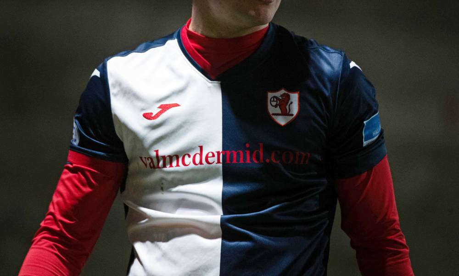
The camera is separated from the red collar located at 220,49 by 1.40 m.
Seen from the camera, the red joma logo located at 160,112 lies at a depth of 1.38 m.
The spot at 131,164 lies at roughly 1.42 m from the camera.
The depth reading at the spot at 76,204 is 1.41 m.
